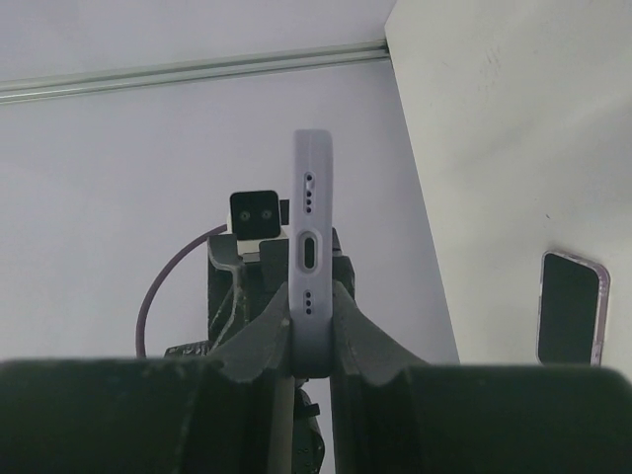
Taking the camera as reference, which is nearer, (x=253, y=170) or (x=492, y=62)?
(x=492, y=62)

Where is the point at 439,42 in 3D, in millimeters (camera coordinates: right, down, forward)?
(183, -296, 569)

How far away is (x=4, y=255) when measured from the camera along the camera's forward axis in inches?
26.60

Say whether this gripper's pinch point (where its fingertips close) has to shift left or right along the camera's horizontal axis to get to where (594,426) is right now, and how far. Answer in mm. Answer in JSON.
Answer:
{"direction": "right", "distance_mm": 24}

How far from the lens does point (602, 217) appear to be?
1.168 feet

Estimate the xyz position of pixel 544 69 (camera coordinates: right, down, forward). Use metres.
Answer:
(0.232, -0.176, 0.389)

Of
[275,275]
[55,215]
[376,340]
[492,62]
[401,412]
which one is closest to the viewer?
[401,412]

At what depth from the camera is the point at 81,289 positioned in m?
0.689

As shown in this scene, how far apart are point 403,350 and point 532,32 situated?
448mm

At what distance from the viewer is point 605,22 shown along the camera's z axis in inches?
12.61

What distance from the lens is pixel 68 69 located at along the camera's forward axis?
682 mm

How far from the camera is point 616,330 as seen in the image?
0.364 m

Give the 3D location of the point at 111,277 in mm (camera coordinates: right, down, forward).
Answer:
(-375, 66, 698)

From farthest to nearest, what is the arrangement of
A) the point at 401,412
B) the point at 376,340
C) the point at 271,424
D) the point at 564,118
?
the point at 564,118, the point at 376,340, the point at 271,424, the point at 401,412

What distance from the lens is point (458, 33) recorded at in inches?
20.41

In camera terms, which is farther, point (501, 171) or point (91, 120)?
point (91, 120)

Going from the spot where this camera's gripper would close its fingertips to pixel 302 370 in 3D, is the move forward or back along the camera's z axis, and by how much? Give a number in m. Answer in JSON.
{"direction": "back", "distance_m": 0.043}

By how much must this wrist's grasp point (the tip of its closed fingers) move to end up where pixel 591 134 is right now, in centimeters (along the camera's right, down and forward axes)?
(25.4, -11.6, 20.2)

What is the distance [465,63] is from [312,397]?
2.004 ft

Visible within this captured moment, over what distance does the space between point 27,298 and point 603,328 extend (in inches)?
33.46

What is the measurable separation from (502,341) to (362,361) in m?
0.559

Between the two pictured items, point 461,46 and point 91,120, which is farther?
point 91,120

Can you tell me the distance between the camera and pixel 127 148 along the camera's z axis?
2.368ft

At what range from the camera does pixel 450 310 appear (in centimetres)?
69.6

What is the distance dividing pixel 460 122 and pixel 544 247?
220mm

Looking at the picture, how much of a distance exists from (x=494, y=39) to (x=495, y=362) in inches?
17.67

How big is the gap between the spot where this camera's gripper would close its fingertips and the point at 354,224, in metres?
0.633
